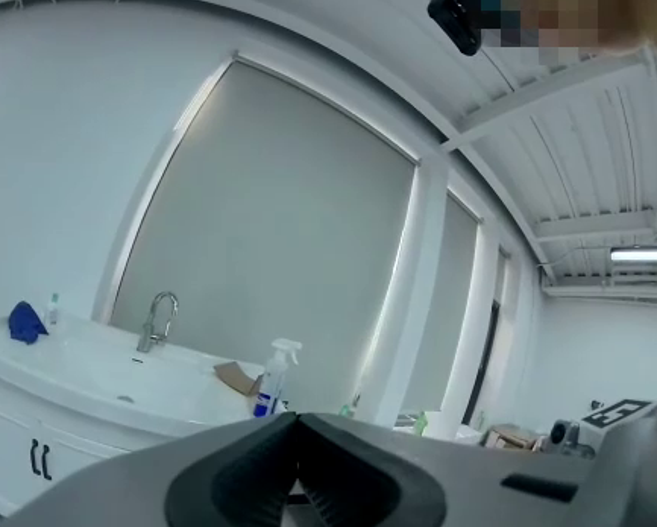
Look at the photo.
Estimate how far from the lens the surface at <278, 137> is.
Around 1.32 metres.
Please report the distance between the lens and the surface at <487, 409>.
The camera is 2.12 metres from the surface at <487, 409>.
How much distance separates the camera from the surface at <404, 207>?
Depth: 1.80 metres.
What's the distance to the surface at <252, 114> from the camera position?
Depth: 1.26 metres.
